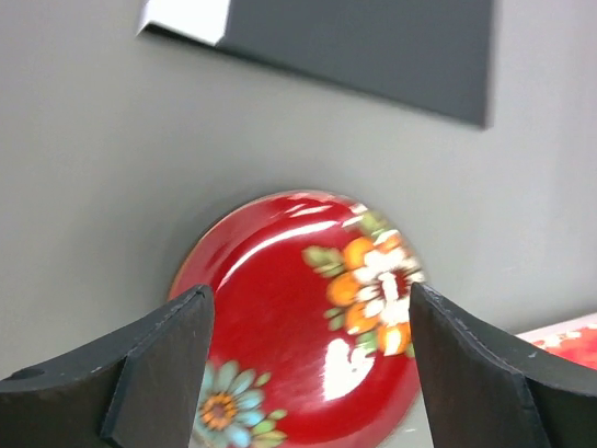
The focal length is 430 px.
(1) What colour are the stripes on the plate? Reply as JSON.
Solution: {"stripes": false, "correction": "The plate has no stripes; it is decorated with flowers."}
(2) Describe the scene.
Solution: A shiny red plate with orange, white and blue flowers lies on a plain grey surface, between two black gripper fingers. A dark, flat-sided object is at the top of the view, and part of a red and white item shows at the right edge. The image is somewhat blurry.
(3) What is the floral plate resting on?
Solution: A grey surface
(4) Tell me the distance from the viewpoint to the dark red plate located at (301, 326).
Solution: About 24.1 centimetres.
